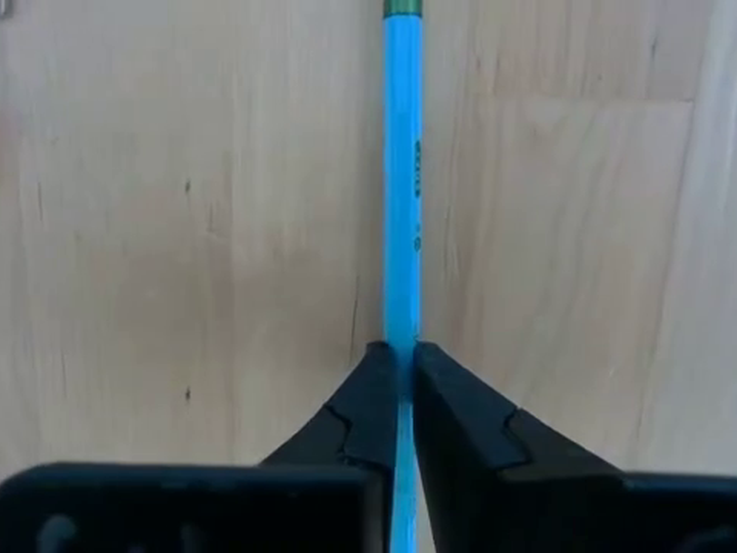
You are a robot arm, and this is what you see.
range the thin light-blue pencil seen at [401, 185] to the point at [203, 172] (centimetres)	4
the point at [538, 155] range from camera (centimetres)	10
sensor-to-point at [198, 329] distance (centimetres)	10
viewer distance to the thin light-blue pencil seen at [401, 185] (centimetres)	10
